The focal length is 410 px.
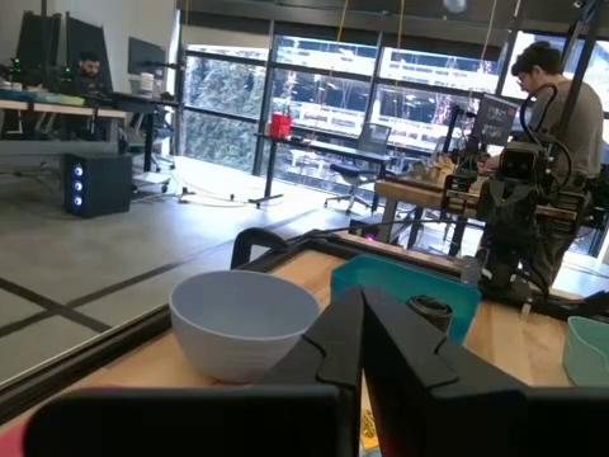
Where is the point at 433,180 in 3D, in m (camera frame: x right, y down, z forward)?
(0.666, -0.245, 2.091)

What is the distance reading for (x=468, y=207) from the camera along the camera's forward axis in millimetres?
606

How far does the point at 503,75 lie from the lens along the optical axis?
4041 millimetres

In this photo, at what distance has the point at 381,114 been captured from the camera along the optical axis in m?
4.54

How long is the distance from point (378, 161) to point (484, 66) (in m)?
1.48

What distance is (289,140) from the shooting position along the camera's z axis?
4.49m

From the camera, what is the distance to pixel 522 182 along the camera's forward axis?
0.57 m

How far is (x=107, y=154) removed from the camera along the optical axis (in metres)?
3.59

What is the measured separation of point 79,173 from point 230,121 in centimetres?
230.7

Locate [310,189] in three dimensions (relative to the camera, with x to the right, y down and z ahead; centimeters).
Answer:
(7.6, -46.2, 495.3)

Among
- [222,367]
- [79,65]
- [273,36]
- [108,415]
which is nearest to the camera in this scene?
[108,415]

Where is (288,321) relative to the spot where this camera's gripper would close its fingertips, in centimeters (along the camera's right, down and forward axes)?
(-3.3, 8.2, 34.3)

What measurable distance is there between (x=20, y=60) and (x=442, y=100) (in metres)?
3.90

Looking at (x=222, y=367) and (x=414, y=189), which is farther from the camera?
(x=414, y=189)

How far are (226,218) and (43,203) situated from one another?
4.982 feet

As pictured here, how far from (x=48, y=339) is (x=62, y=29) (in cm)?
301.2

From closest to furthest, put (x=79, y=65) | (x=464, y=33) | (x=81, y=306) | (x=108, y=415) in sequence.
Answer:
(x=108, y=415)
(x=81, y=306)
(x=79, y=65)
(x=464, y=33)

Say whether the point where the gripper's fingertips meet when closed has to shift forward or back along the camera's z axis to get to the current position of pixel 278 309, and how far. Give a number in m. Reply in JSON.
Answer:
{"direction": "forward", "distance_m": 0.359}

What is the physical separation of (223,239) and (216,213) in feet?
2.50

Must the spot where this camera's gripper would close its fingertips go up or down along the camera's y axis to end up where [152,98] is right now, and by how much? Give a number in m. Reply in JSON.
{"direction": "up", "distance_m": 1.178}

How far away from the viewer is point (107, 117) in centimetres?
361.2

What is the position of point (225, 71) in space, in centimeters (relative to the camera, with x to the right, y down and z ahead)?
(-97.6, -194.6, 517.9)

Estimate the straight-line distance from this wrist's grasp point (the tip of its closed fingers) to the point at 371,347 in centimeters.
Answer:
2.1

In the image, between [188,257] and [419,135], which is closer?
[188,257]

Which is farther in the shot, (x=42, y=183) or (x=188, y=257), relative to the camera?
(x=42, y=183)

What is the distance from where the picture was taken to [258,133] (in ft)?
15.97

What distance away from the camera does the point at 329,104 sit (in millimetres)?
4753
